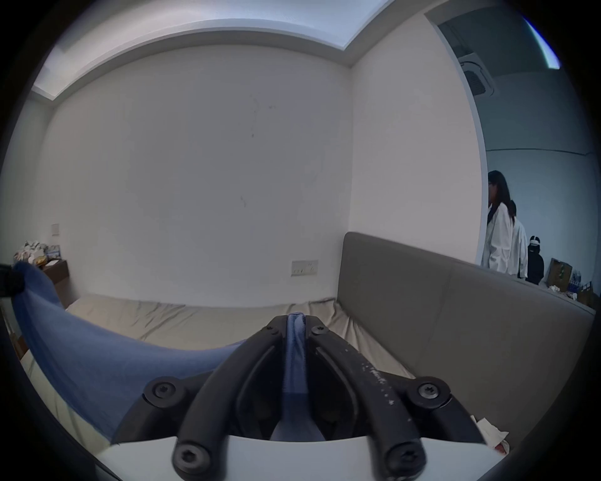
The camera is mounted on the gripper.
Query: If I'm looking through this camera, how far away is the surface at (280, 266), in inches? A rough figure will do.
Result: 43 in.
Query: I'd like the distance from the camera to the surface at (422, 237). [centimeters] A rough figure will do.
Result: 62 cm.
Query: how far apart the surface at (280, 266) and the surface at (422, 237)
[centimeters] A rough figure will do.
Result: 79 cm.
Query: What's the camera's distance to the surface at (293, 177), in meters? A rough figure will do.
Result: 1.01 m.
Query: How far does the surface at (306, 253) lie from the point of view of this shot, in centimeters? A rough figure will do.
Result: 112 cm.
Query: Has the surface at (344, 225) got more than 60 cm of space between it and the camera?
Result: Yes.
